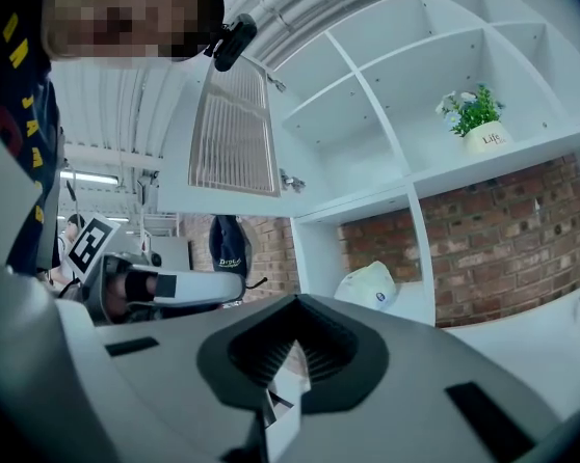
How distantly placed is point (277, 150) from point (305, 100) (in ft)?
1.526

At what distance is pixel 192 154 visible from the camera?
0.794 feet

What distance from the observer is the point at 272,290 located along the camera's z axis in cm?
93.9

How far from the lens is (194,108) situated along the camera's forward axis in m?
0.246

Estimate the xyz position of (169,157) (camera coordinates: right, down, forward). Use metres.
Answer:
(-0.204, -0.120, 0.212)

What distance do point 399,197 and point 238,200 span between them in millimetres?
313

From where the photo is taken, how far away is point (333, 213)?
33.3 centimetres

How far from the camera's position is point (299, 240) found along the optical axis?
40.0 cm

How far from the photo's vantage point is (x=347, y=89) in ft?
1.045

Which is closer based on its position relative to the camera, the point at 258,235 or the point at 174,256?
the point at 258,235

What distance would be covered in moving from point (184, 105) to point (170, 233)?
3464 mm

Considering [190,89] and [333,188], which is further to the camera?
[333,188]

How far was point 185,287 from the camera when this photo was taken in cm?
11.9

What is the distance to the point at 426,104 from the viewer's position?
320 mm

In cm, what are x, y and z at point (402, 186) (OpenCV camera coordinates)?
(20.2, -7.8, 23.5)

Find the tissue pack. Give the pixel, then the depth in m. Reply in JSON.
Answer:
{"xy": [373, 284], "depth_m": 0.316}

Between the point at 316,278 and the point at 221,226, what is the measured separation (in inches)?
14.22
